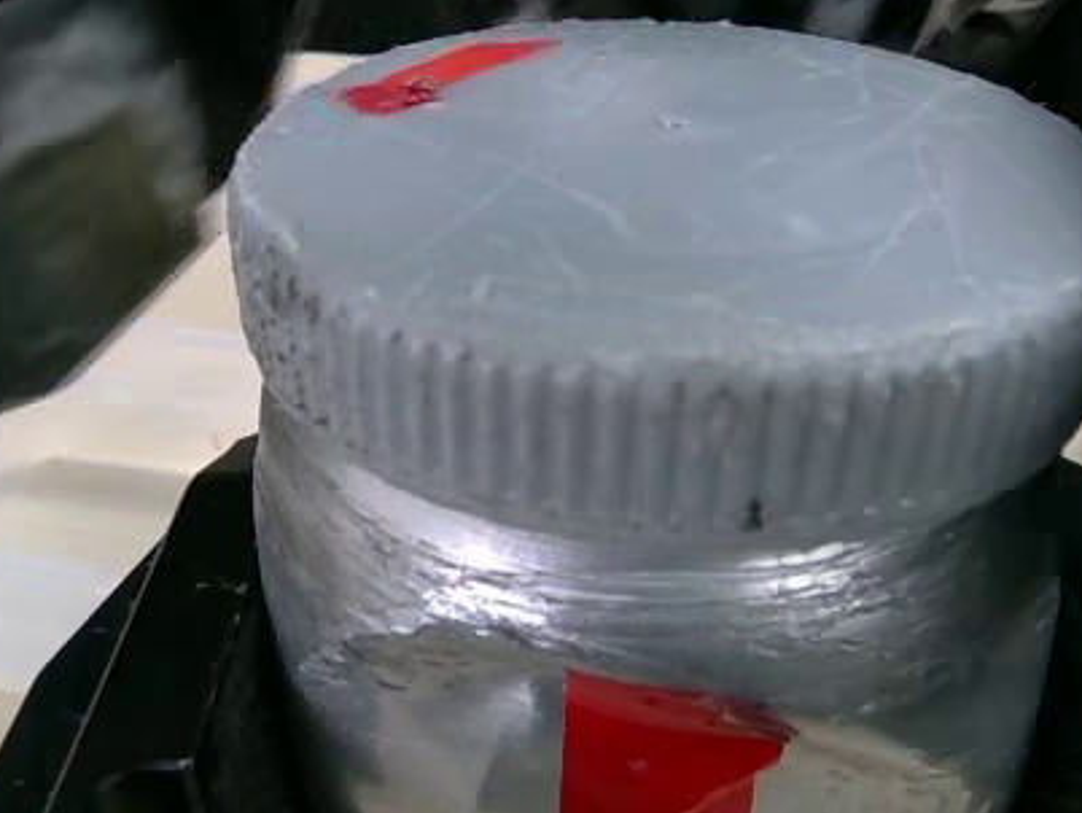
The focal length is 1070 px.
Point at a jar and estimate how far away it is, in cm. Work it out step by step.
Position in the image: (663, 795)
Endpoints: (259, 514), (1040, 514)
Size in pixels = 1040 - 259 = 781 px
Real size ≈ 4.6 cm
Depth = focal length * real size / size in pixels = 1070 * 4.6 / 781 = 6.3 cm
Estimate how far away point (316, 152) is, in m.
0.06
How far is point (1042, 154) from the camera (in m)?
0.06
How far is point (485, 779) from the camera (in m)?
0.06
